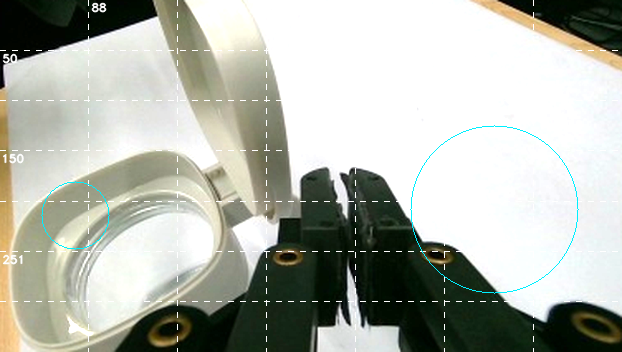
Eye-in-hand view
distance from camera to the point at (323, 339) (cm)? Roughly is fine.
20 cm
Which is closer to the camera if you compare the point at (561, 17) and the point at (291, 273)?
the point at (291, 273)
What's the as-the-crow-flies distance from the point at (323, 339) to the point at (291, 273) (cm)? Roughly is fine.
15 cm
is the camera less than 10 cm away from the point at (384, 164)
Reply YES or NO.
NO
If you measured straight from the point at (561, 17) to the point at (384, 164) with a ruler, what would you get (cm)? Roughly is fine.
153 cm
